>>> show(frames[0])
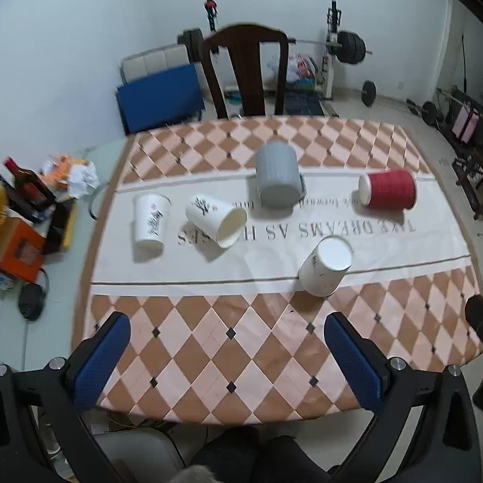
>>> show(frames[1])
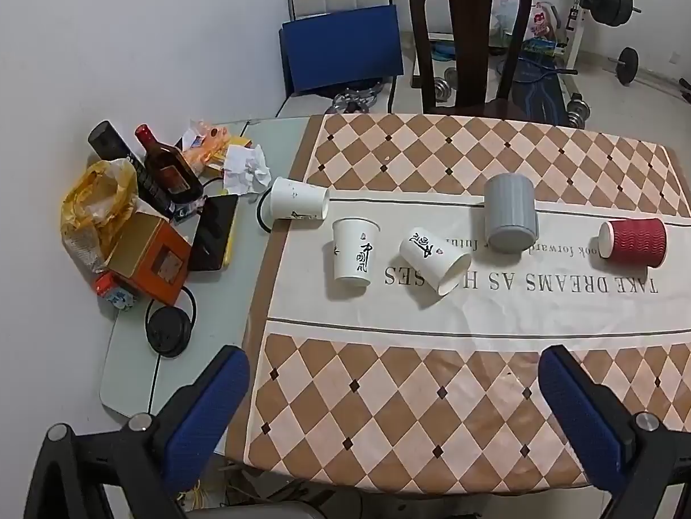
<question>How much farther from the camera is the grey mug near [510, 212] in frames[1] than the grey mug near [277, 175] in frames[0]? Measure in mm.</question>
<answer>96 mm</answer>
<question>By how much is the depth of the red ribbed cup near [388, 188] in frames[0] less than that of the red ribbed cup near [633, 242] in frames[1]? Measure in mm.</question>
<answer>103 mm</answer>
